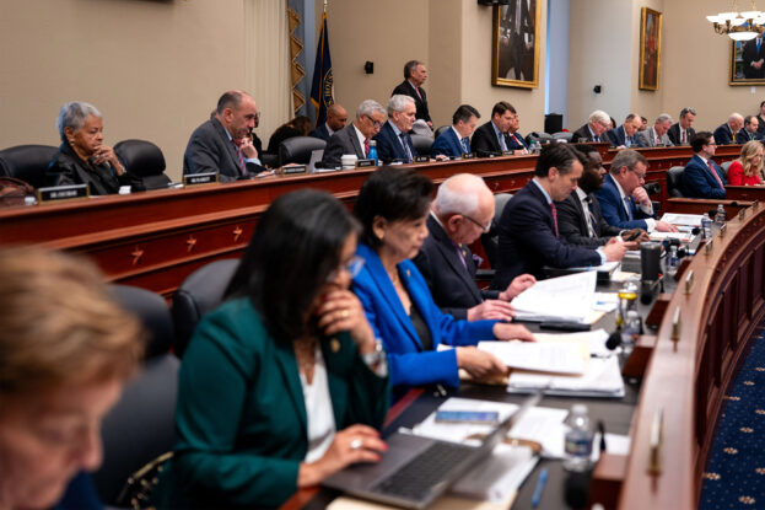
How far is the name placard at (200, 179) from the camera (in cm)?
400.0
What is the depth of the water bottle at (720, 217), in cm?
440.0
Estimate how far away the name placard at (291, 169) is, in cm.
415.0
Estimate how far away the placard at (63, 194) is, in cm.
327.0
